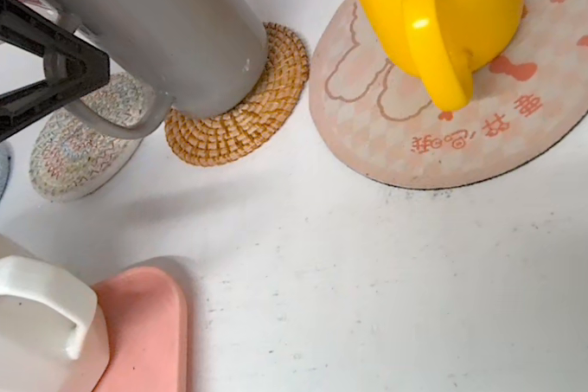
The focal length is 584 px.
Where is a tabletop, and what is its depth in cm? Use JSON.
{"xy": [515, 369], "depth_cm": 23.4}
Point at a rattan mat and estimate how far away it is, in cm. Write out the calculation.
Location: (253, 108)
Edge pixels: (182, 159), (305, 47)
Size in the image = √((305 - 182)² + (159 - 47)²) = 166 px
Physical size ≈ 10.3 cm
Distance from the camera = focal length · physical size / size in the image = 584 · 10.3 / 166 = 36.2 cm
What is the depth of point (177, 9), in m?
0.302
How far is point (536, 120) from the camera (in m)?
0.284
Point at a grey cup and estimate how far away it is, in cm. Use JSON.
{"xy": [146, 1], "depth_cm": 28.9}
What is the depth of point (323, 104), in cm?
34.7
